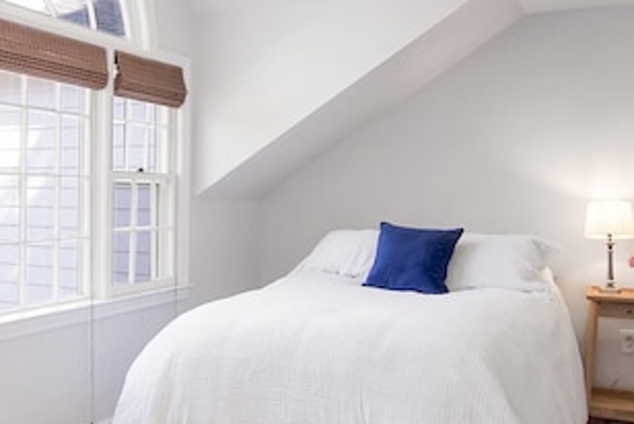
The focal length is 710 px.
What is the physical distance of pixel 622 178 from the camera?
3879mm

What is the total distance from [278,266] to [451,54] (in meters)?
1.73

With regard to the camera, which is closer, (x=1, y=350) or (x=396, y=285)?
(x=1, y=350)

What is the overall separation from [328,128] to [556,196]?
1.32 m

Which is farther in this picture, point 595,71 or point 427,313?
point 595,71

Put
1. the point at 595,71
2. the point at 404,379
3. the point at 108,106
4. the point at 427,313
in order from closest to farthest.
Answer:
1. the point at 404,379
2. the point at 427,313
3. the point at 108,106
4. the point at 595,71

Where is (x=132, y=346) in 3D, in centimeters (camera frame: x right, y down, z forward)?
(-93, 68, 354)

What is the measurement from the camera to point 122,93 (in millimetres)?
3362

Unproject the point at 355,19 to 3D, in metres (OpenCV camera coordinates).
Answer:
(0.19, -0.98, 3.63)

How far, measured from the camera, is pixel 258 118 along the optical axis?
3.81 meters

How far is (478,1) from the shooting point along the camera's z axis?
3.47 m

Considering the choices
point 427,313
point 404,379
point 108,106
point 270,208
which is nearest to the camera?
point 404,379

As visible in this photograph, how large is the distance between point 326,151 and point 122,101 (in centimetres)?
141

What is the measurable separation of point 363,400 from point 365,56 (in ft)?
6.27

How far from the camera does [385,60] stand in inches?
140

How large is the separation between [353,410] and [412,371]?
0.23 m

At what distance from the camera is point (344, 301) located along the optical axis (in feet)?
9.66

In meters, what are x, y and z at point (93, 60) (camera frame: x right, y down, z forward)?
(-1.01, -0.68, 3.14)

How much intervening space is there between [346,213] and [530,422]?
2.41 metres

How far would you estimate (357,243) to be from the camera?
386cm

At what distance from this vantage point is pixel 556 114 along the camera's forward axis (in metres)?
4.00

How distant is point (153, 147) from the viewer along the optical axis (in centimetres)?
381

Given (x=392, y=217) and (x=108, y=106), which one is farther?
(x=392, y=217)
